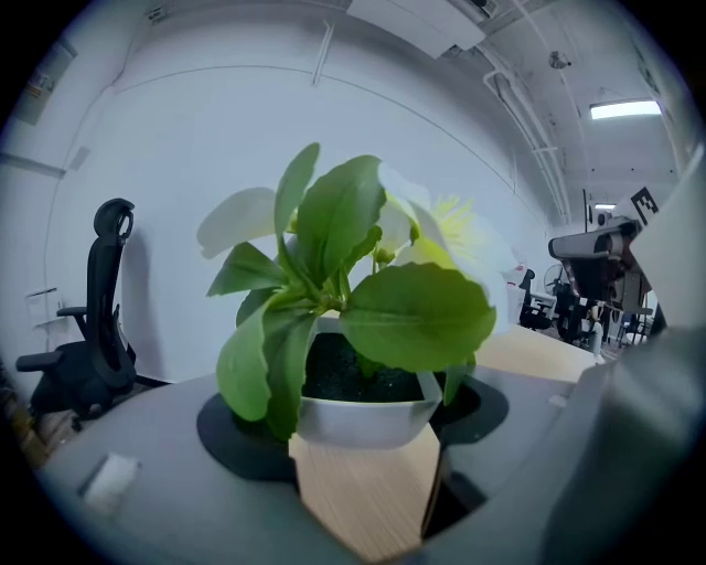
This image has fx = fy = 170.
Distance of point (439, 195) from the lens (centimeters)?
approx. 105.2 cm
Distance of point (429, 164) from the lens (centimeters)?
approx. 98.0 cm
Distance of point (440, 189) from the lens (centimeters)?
approx. 104.8 cm
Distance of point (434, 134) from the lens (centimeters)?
approx. 95.2 cm
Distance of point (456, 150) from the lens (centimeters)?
approx. 105.5 cm
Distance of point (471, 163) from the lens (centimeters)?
approx. 114.5 cm
